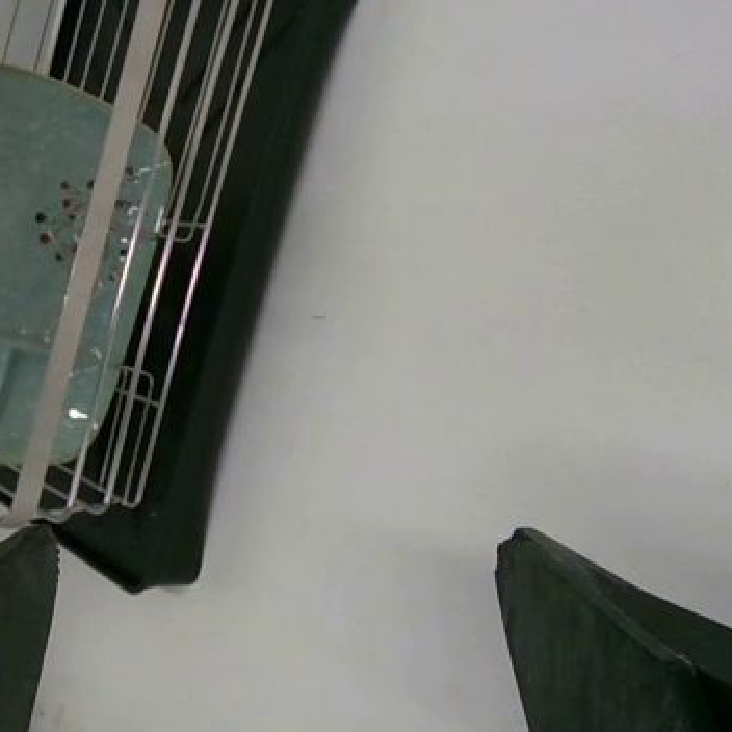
Q1. how far is the rack near (215,167) off the gripper centerline, left or right? [centimeters] Number only. Positive means right.
A1. -3.8

Q2. Depth reading at the rack near (215,167)? [centimeters] Number only.
A2. 47.8

